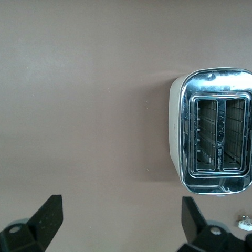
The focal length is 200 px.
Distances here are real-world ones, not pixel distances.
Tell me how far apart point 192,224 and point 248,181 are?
1.131ft

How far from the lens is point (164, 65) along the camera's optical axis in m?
0.537

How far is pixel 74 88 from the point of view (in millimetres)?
565

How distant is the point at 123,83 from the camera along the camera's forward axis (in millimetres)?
553

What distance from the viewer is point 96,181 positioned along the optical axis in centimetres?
60.6

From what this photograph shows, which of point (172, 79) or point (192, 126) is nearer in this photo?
point (192, 126)

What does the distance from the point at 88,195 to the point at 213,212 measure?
1.252 feet

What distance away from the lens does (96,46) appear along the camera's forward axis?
543 millimetres

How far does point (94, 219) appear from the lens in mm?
627

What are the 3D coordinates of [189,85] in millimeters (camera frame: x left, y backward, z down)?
(-117, -370, -74)

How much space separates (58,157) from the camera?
0.601m

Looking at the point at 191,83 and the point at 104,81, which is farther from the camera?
the point at 104,81

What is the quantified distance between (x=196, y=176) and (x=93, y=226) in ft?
1.303

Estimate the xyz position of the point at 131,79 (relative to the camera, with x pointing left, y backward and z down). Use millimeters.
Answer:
(-15, -550, -124)

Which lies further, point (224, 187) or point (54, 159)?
point (54, 159)

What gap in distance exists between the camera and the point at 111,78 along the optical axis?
1.816ft

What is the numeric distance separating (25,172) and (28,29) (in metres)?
0.401

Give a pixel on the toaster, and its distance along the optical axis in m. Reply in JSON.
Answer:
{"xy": [220, 131], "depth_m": 0.384}
